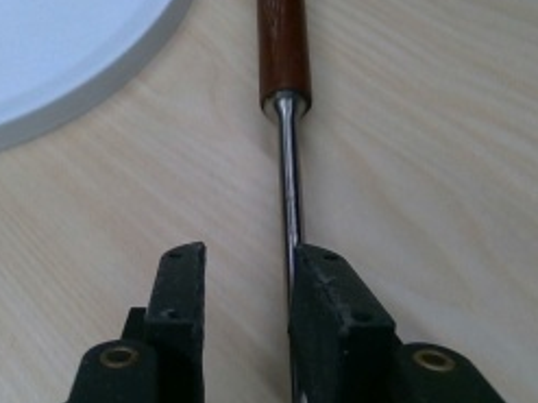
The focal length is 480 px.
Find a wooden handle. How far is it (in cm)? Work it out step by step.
Position in the image: (284, 72)
Edge pixels: (260, 46), (306, 45)
Span in pixels = √((306 - 260)² + (46 - 45)²) = 46 px
True span ≈ 1.6 cm
Depth = focal length × true span / span in pixels = 480 × 1.6 / 46 = 16.7 cm
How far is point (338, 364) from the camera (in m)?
0.068
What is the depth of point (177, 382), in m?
0.076
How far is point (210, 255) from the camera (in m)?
0.154
